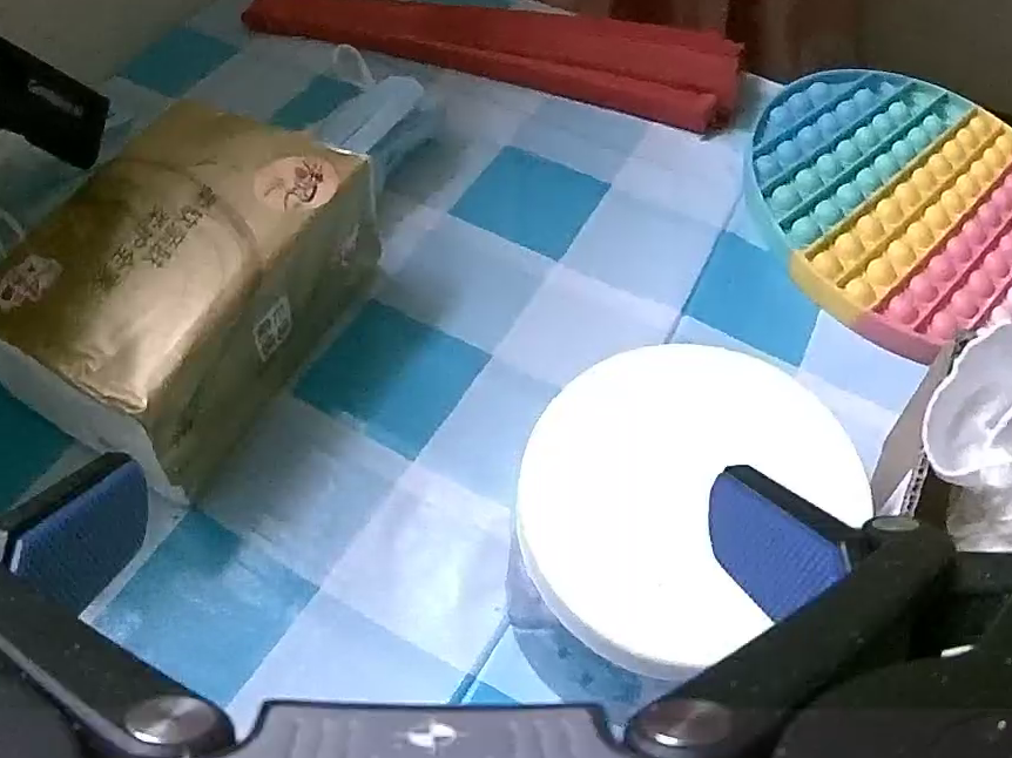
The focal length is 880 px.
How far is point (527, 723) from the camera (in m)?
0.060
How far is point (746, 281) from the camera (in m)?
0.348
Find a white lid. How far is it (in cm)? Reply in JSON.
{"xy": [621, 464], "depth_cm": 21.6}
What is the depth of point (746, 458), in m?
0.215
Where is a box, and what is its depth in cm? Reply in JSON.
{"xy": [152, 315], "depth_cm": 26.1}
